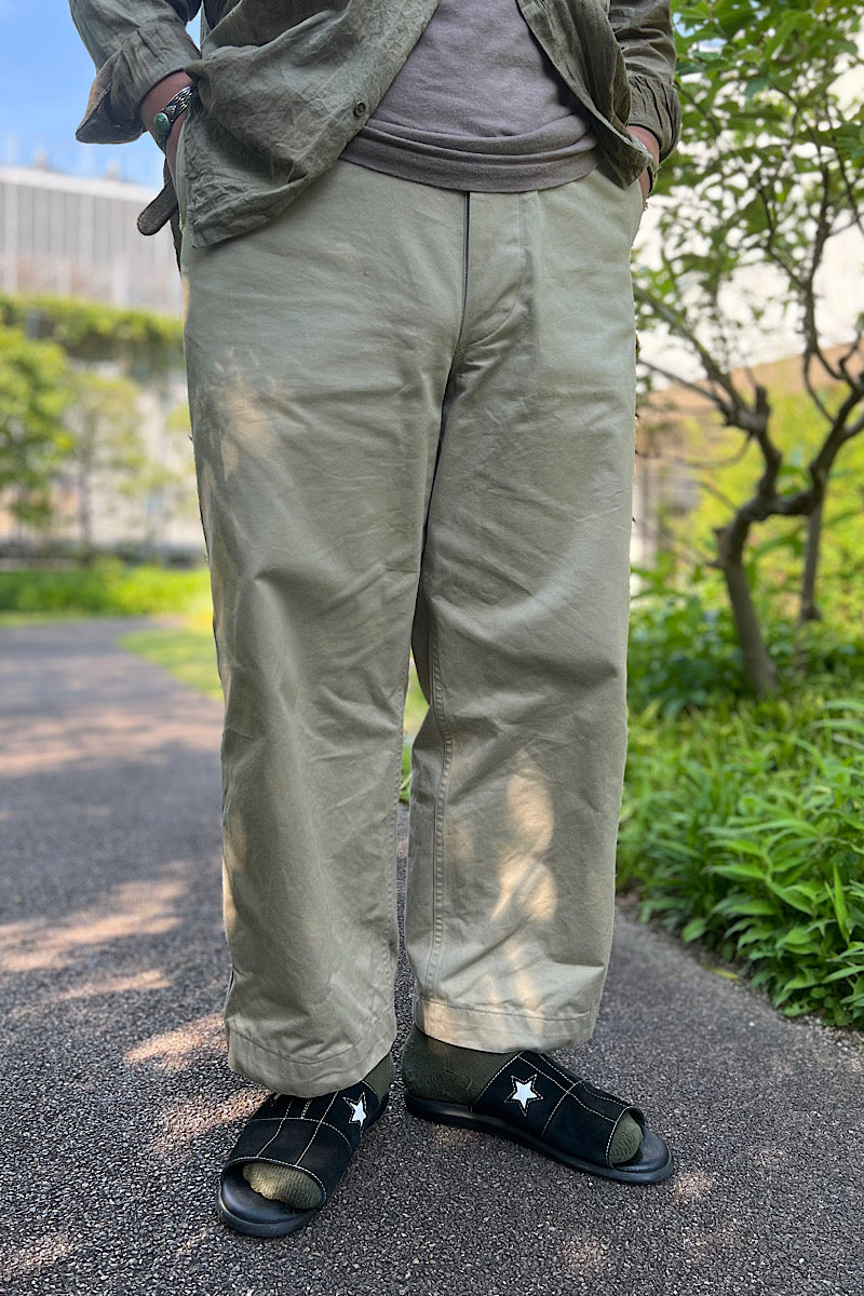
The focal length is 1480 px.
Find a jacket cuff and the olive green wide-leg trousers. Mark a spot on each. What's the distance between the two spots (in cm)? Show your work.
Jacket cuff: at (134, 80), depth ≈ 131.8 cm
Olive green wide-leg trousers: at (435, 544), depth ≈ 135.6 cm
Difference across the image ≈ 49.2 cm
Depth difference = 135.6 - 131.8 = 3.8 cm
Straight-line distance = √(difference across the image² + depth difference²) = √(49.2² + 3.8²) = 49.3 cm
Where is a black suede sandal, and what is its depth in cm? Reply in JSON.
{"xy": [553, 1119], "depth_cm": 136.4}
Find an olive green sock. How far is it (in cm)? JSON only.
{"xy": [474, 1076], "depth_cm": 139.0}
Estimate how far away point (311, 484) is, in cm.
127.3
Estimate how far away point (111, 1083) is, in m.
1.499
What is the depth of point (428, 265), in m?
1.281
